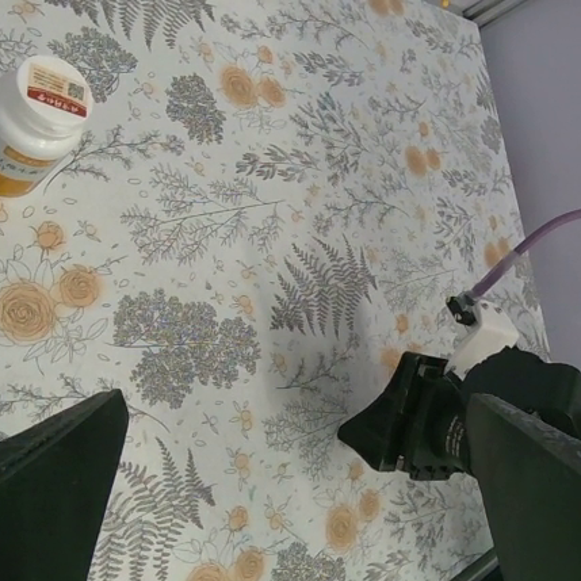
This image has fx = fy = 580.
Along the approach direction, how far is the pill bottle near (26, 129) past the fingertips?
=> 7.6 in ahead.
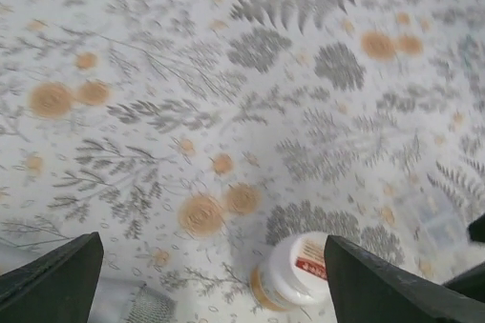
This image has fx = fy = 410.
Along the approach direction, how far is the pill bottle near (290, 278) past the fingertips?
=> 1.7 in ahead.
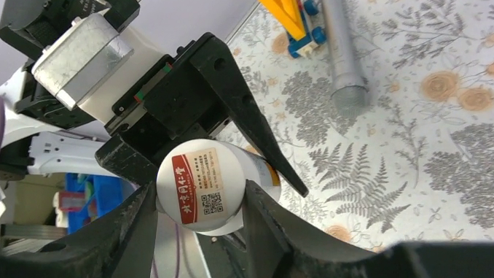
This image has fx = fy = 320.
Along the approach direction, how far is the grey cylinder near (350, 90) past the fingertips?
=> 9.9 in ahead.
